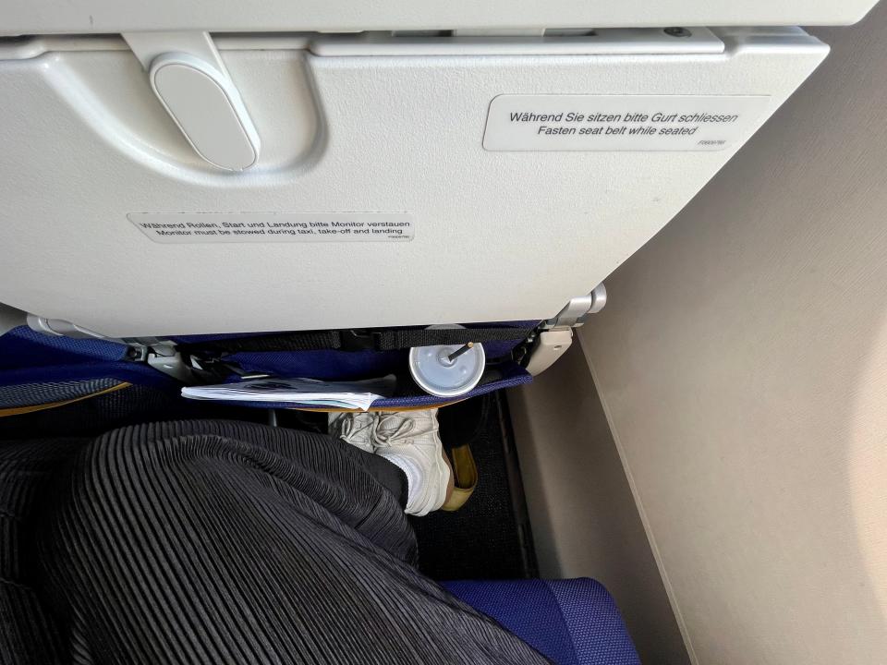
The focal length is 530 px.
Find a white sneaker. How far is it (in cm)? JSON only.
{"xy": [415, 456], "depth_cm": 84.6}
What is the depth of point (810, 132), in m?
0.521
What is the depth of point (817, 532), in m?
0.505
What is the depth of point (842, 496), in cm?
48.4
